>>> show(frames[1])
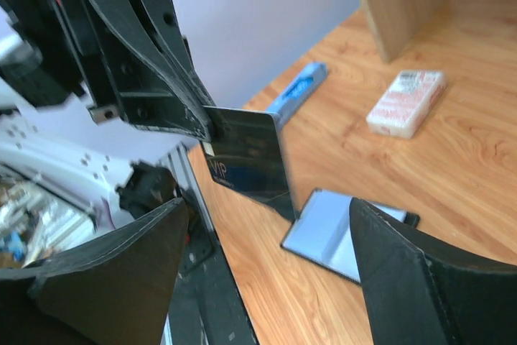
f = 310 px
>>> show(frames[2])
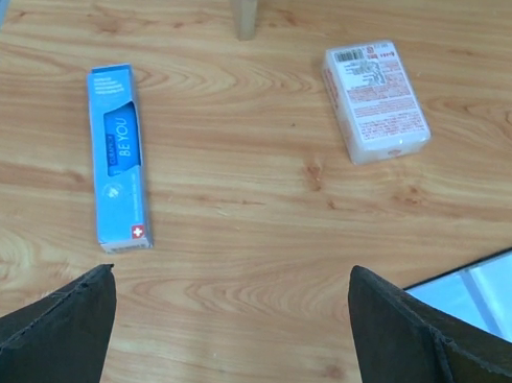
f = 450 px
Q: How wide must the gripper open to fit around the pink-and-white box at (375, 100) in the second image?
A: 0.073 metres
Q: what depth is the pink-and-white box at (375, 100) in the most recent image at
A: 0.403 metres
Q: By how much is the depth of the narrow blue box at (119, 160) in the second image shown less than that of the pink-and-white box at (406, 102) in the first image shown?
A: 0.062 metres
